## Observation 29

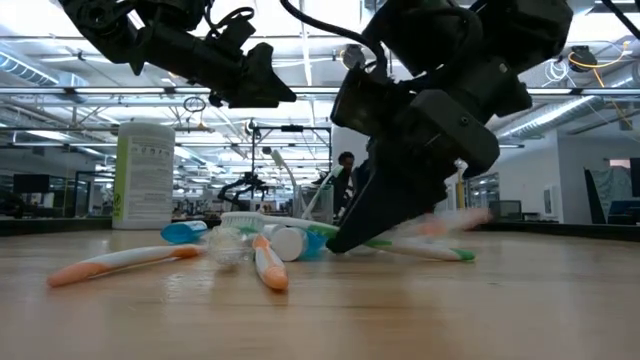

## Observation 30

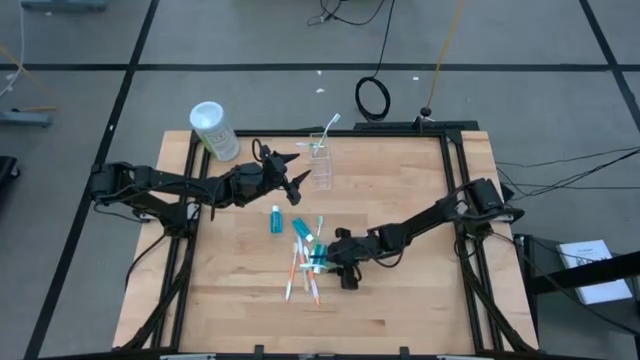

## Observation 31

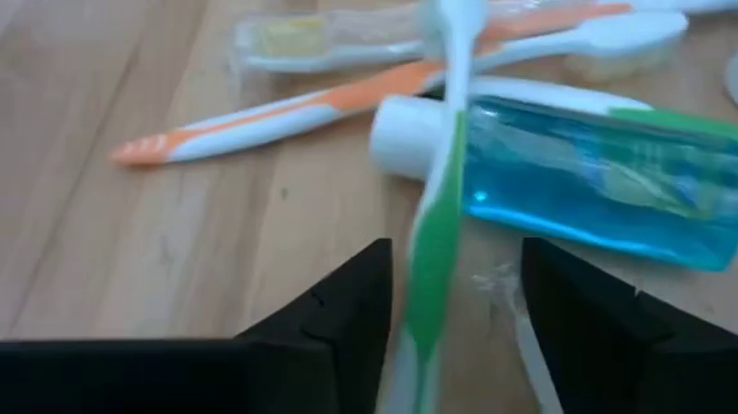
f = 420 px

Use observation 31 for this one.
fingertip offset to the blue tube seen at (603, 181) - Right: 3.1 cm, up: 2.3 cm, back: 0.8 cm.
